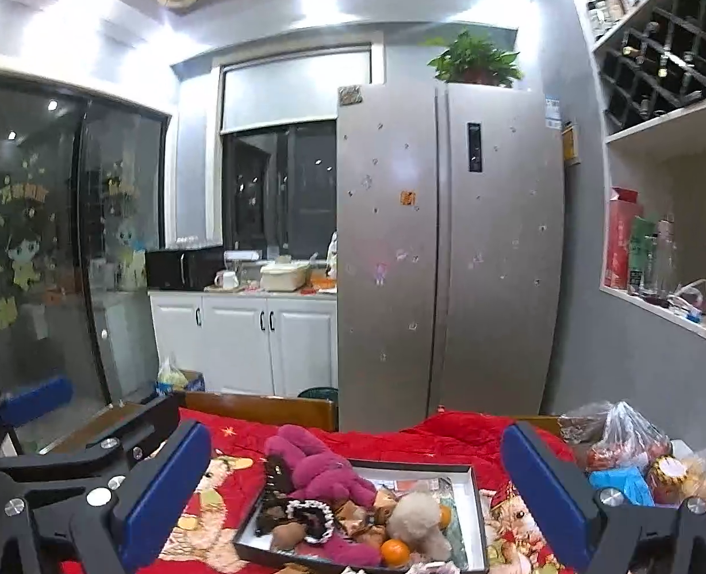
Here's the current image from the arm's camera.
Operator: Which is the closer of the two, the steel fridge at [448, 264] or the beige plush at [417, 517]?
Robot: The nearer one is the beige plush.
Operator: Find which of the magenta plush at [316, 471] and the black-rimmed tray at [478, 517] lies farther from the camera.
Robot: The magenta plush is the more distant one.
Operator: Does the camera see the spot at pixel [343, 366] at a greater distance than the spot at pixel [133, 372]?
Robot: No.
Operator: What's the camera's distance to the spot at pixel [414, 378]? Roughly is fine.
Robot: The depth is 1.4 m.
